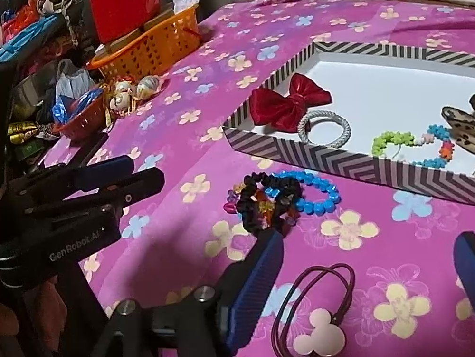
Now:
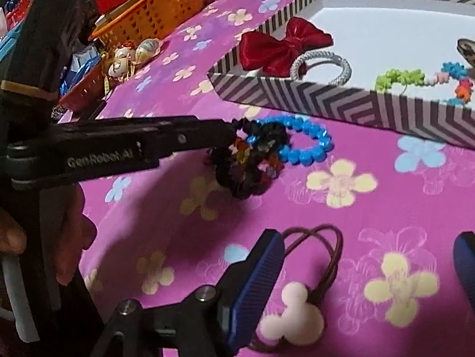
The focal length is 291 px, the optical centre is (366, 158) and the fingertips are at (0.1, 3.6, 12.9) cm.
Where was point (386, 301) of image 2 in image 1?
[391, 319]
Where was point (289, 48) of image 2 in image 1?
[294, 105]
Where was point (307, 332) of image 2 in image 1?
[332, 346]
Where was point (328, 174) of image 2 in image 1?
[338, 223]
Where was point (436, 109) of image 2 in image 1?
[425, 172]
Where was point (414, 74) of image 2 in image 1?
[405, 136]
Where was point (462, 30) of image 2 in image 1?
[445, 89]
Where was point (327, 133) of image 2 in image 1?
[335, 188]
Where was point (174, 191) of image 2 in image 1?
[197, 233]
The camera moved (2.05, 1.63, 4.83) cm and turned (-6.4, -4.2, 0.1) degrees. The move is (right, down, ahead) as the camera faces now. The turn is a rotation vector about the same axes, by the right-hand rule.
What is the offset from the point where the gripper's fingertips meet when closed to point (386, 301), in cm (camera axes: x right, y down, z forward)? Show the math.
In image 1: (391, 319)
Lens distortion: too large to triangulate
Estimated depth ≈ 13.7 cm
Right of the camera ≈ 1.1 cm
Down from the camera ≈ 7.3 cm
Offset = (right, down, depth) - fingertips = (1.1, 7.3, 13.7) - (0.1, 3.6, 12.9) = (1.0, 3.7, 0.8) cm
Between the fingers? no
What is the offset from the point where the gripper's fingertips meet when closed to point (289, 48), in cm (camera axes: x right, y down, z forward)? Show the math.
In image 1: (294, 105)
Lens distortion: too large to triangulate
Estimated depth ≈ 28.8 cm
Right of the camera ≈ -8.2 cm
Down from the camera ≈ -11.8 cm
Offset = (right, down, depth) - fingertips = (-8.2, -11.8, 28.8) - (0.1, 3.6, 12.9) = (-8.3, -15.4, 15.9) cm
Between the fingers? no
